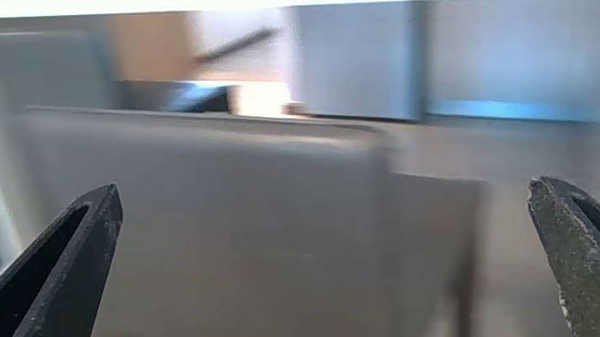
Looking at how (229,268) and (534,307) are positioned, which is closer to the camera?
(229,268)

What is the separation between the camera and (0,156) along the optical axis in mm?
1457

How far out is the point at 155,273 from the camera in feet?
1.560

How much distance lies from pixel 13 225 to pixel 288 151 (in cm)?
140.6

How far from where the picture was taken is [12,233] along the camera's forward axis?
1500mm

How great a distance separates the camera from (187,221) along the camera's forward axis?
1.423 ft

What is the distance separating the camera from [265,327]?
1.472 ft

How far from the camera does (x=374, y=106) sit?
8.775ft

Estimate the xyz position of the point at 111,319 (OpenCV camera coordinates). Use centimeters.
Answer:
(-19.5, 15.6, 53.5)

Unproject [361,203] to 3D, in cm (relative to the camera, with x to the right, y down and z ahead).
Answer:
(4.1, 2.4, 36.6)

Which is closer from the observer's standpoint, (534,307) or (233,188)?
(233,188)

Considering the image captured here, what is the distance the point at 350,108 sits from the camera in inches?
107.59

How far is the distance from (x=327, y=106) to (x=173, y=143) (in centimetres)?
240.6

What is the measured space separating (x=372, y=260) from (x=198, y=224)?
0.474ft

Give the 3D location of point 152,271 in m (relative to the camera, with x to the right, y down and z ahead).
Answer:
(-0.134, 0.094, 0.476)

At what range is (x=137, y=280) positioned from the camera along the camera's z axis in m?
0.490

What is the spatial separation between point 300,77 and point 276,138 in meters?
2.446

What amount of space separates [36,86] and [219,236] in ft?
2.734

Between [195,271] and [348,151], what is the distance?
0.183 m

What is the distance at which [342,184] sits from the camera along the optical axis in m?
0.366

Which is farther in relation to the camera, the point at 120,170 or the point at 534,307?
the point at 534,307
